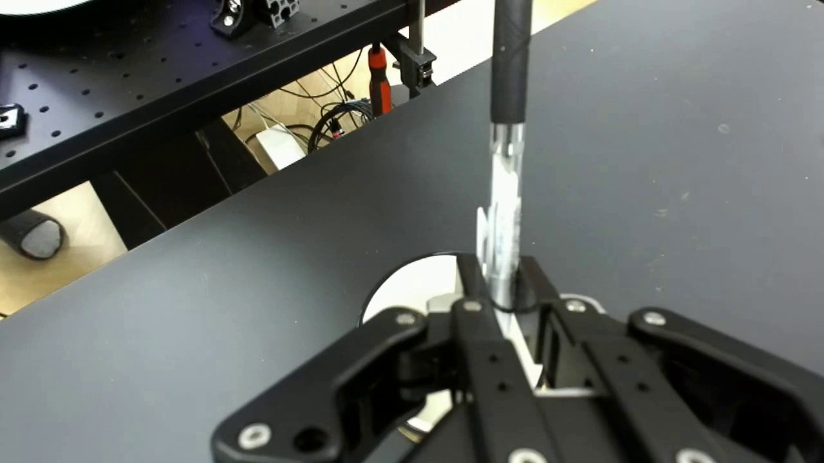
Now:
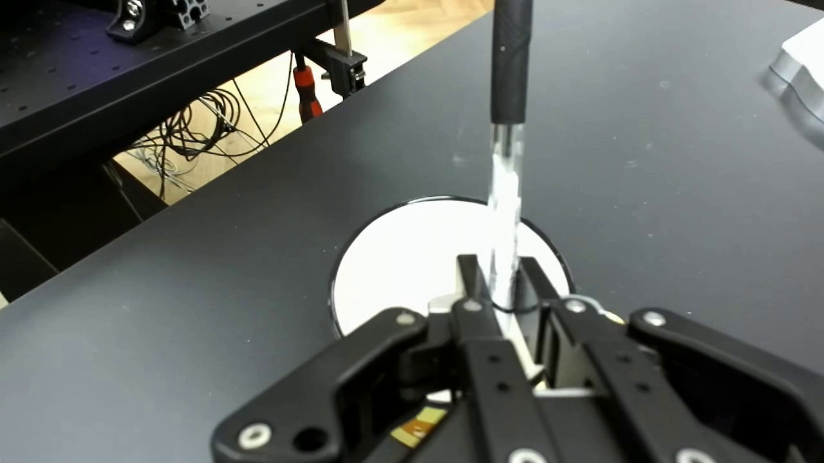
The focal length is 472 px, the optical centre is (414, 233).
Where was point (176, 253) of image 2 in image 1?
[247, 234]
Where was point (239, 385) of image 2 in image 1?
[284, 357]
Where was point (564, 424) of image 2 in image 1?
on the gripper
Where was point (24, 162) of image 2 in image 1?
[137, 141]
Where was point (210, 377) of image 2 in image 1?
[263, 346]
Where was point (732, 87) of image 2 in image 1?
[794, 142]
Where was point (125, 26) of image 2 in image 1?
[225, 21]
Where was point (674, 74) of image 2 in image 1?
[739, 117]
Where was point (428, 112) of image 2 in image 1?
[482, 126]
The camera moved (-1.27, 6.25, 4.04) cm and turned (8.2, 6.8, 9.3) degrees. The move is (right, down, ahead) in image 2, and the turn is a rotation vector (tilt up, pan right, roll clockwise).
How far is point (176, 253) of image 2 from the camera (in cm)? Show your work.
Match in image 1: (247, 234)
Lens distortion: small
With the camera's turn undone = (247, 234) rotated by (-8.2, -6.8, -9.3) degrees = (186, 337)
Shift in y = 337 - 253 = 84 px
Pixels from centre = 337 - 233 = 104 px
Depth = (focal length * move down - pixels from centre * move ahead) / shift = (472 * 6.25 - 104 * 4.04) / 84 = (2950 - 420.16) / 84 = 2529.84 / 84 = 30.1 cm
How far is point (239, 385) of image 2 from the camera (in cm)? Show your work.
Match in image 1: (284, 357)
Lens distortion: small
With the camera's turn undone = (284, 357) rotated by (-8.2, -6.8, -9.3) degrees = (243, 466)
Shift in y = 466 - 385 = 81 px
Pixels from centre = 466 - 233 = 233 px
Depth = (focal length * move down - pixels from centre * move ahead) / shift = (472 * 6.25 - 233 * 4.04) / 81 = (2950 - 941.32) / 81 = 2008.68 / 81 = 24.8 cm
